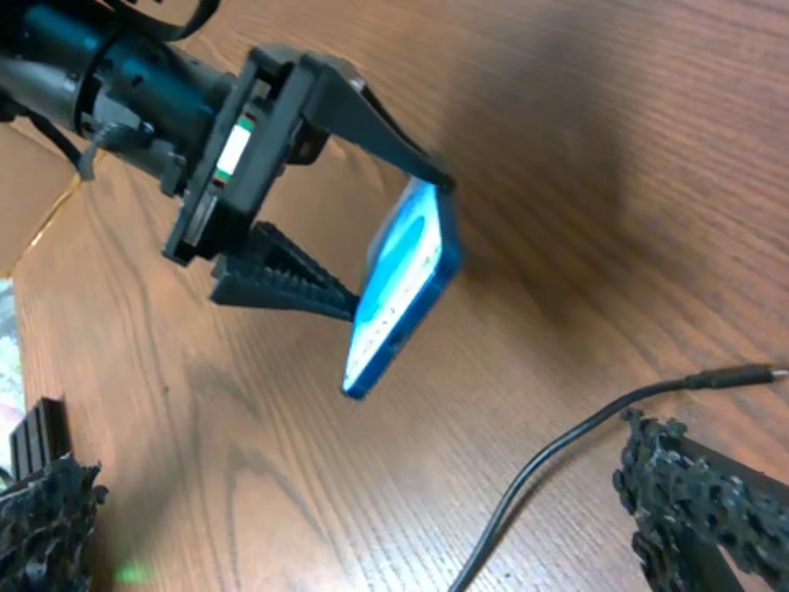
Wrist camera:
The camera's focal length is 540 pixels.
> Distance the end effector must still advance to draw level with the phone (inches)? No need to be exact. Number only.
4
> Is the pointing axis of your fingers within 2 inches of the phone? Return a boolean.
True
